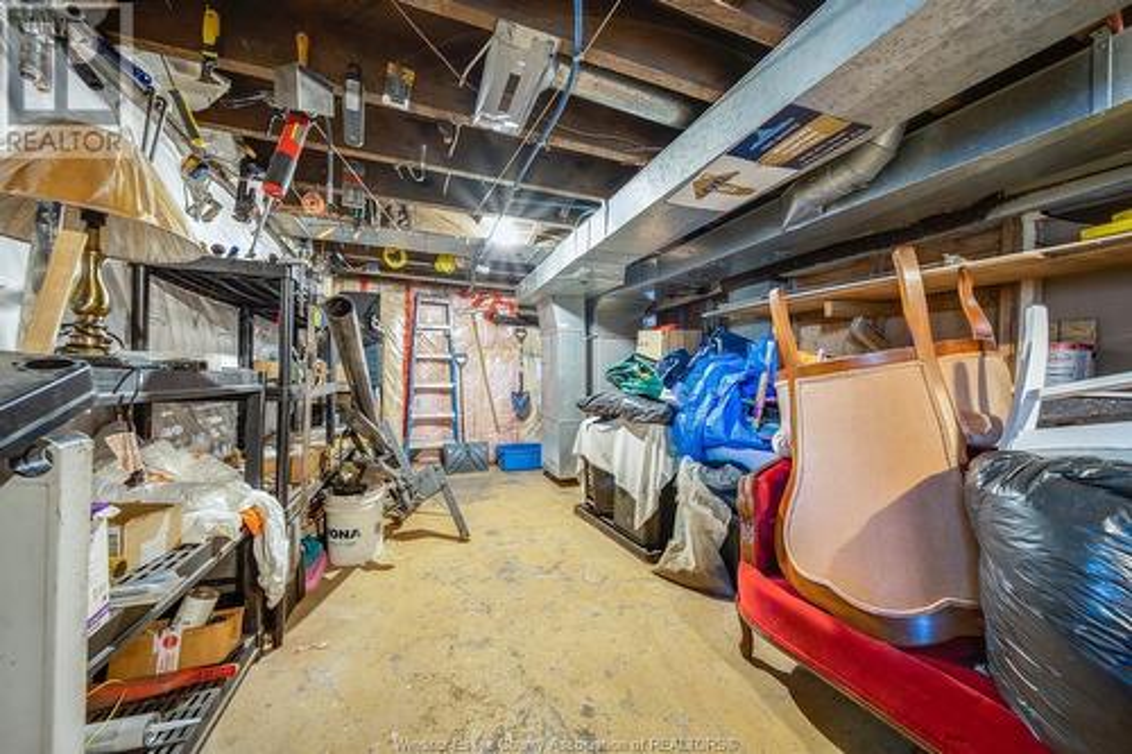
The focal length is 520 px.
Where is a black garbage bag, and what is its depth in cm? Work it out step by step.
Position in the image: (625, 408)
Endpoints: (578, 401), (671, 413)
Size in the image = sqrt((671 - 578)**2 + (413 - 401)**2) = 94 px
Actual size ~ 45.5 cm
Distance from the camera = focal length * actual size / size in the image = 520 * 45.5 / 94 = 251.7 cm
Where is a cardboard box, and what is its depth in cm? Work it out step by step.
Position in the image: (191, 646)
Endpoints: (109, 666), (241, 628)
Size in the image = sqrt((241 - 109)**2 + (666 - 628)**2) = 137 px
Actual size ~ 39.6 cm
Distance from the camera = focal length * actual size / size in the image = 520 * 39.6 / 137 = 150.3 cm
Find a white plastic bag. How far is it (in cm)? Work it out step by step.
Position in the image: (698, 537)
Endpoints: (689, 458), (700, 589)
Size in the image = sqrt((700 - 689)**2 + (589 - 458)**2) = 131 px
Actual size ~ 51.9 cm
Distance from the camera = focal length * actual size / size in the image = 520 * 51.9 / 131 = 206.0 cm
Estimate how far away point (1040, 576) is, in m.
0.984
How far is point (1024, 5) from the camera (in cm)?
107.8
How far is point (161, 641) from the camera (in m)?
1.440
